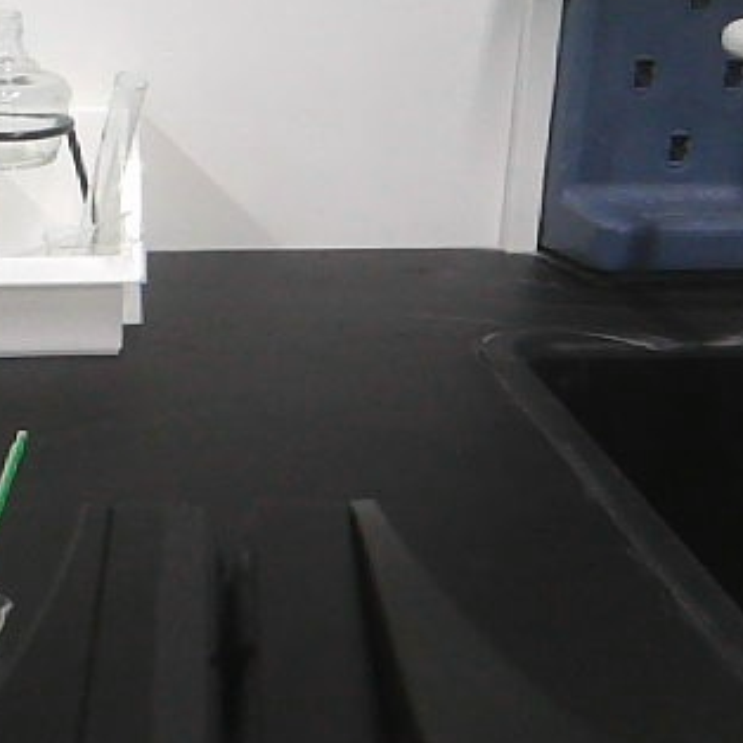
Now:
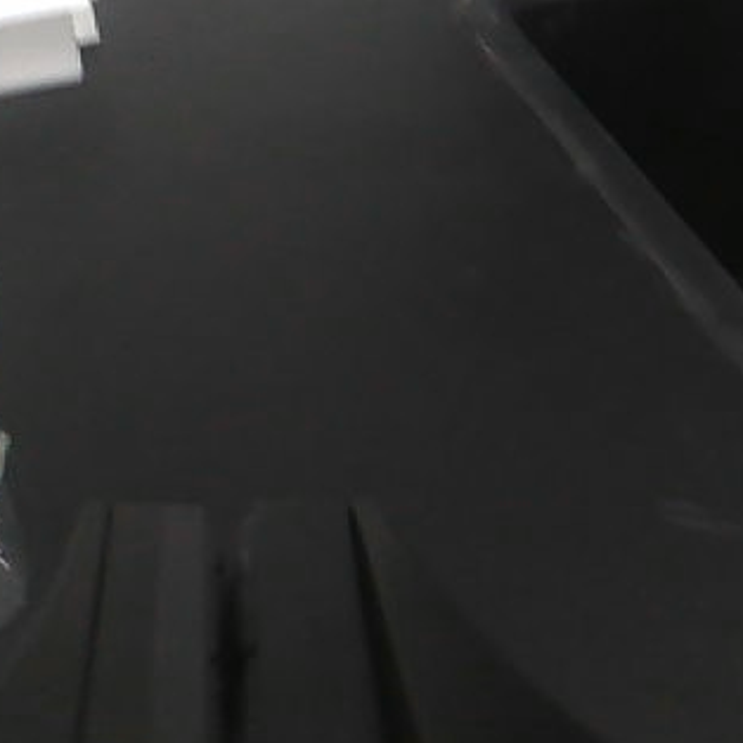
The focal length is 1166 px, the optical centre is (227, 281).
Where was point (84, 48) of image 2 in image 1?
[127, 326]
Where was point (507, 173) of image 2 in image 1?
[518, 484]
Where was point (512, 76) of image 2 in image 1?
[526, 409]
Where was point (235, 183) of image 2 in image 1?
[255, 453]
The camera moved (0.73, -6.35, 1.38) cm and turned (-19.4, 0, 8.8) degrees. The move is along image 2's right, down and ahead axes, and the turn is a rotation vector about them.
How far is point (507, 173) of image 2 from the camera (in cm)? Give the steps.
Match in image 1: (518, 484)
Lens distortion: small
Without the rotation = (518, 484) rotated by (19.4, 0, -8.8) degrees = (517, 39)
Shift in y = 39 - 173 = -134 px
Pixels from centre = 39 - 281 = -242 px
Depth = (focal length × move down - pixels from centre × move ahead) / shift = (1166 × (-6.35) - (-242) × 1.38) / (-134) = (-7404.1 - (-333.96)) / (-134) = -7070.14 / (-134) = 52.8 cm
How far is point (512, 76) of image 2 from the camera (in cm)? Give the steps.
Match in image 1: (526, 409)
Lens distortion: small
Without the rotation = (526, 409) rotated by (19.4, 0, -8.8) degrees = (520, -39)
Shift in y = -39 - 76 = -115 px
Pixels from centre = -39 - 281 = -320 px
Depth = (focal length × move down - pixels from centre × move ahead) / shift = (1166 × (-6.35) - (-320) × 1.38) / (-115) = (-7404.1 - (-441.6)) / (-115) = -6962.5 / (-115) = 60.5 cm
